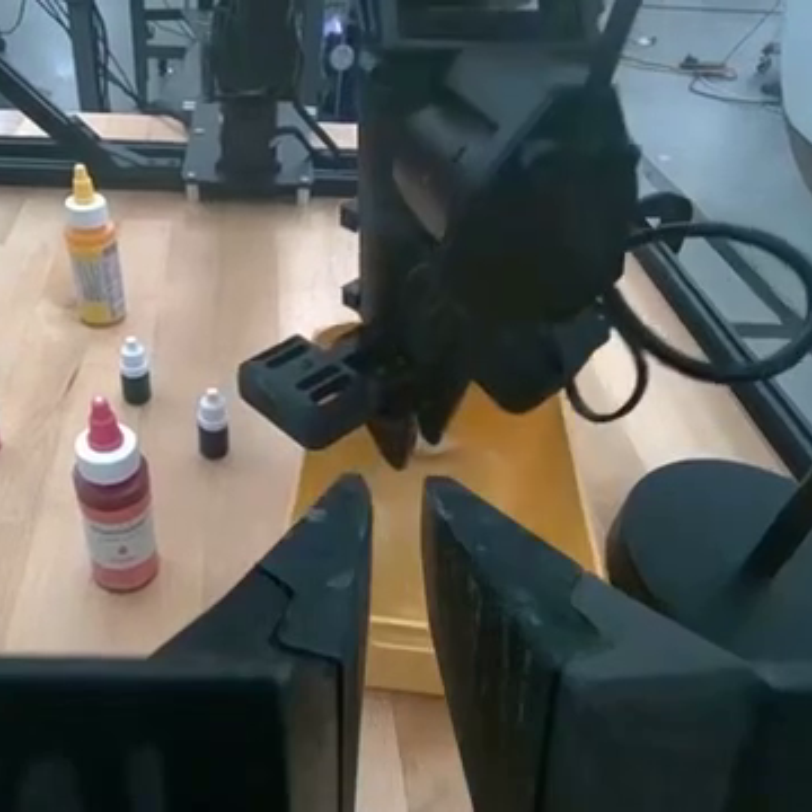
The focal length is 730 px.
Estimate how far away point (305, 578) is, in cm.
7.2
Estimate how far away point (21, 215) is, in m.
0.667
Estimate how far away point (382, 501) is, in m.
0.435
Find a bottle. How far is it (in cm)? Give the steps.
Position in the image: (109, 470)
Edges: (77, 498), (149, 489)
Size in the image = sqrt((149 - 77)^2 + (498 - 489)^2) = 73 px
True size ≈ 3.2 cm
Depth = focal length * true size / size in the image = 730 * 3.2 / 73 = 32.0 cm
